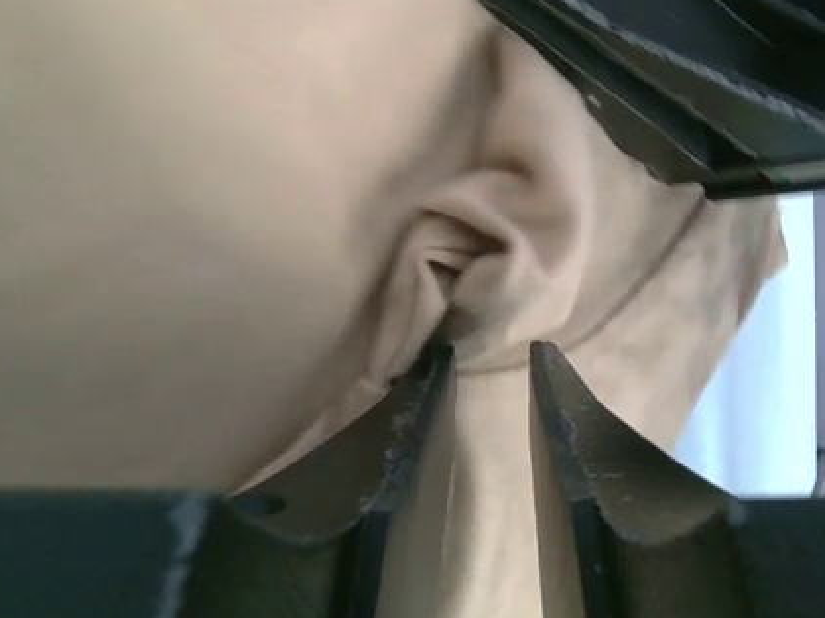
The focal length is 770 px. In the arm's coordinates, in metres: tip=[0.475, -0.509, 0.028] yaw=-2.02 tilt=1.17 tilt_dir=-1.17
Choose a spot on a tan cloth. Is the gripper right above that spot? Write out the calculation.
Tan cloth: at (203, 134)
Spot straight below the gripper: (479, 345)
Offset right in the image ≈ -0.057 m
Offset up in the image ≈ 0.039 m
Image right, in the arm's axes = (cos(yaw), sin(yaw)) = (cos(-2.02), sin(-2.02)) = (-0.434, -0.901)
Image up, in the arm's axes = (-sin(yaw), cos(yaw)) = (0.901, -0.434)
Move = offset right · image right + offset up · image up = -0.057 · (-0.434, -0.901) + 0.039 · (0.901, -0.434) = (0.060, 0.034) m
Target = tip + move = (0.475, -0.509) + (0.060, 0.034) = (0.535, -0.475) m
Length of the move = √(0.060² + 0.034²) = 0.069 m
Lined up (within 0.02 m)? 0.069 ≥ 0.02, so no
